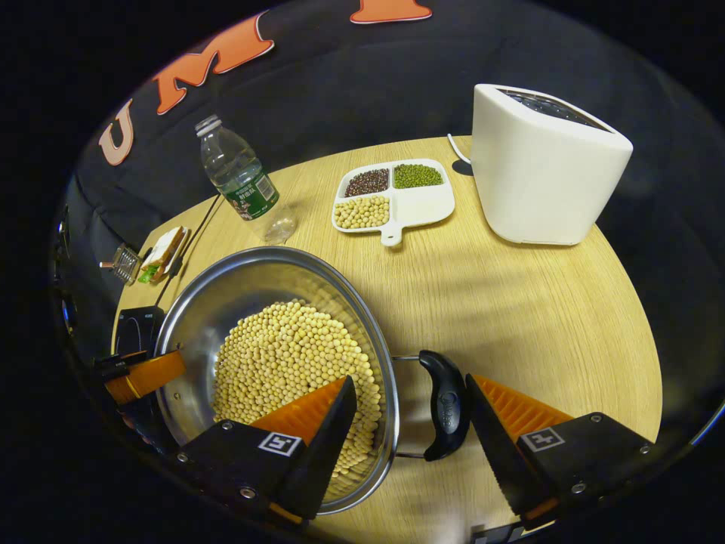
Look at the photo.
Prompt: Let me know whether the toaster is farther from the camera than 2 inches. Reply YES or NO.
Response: YES

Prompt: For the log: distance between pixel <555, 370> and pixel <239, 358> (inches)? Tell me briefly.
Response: approx 12.5 inches

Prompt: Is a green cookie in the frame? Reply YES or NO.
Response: NO

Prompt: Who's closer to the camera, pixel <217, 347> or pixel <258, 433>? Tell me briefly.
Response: Pixel <258, 433>.

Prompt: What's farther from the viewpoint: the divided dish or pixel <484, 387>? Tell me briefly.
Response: The divided dish.

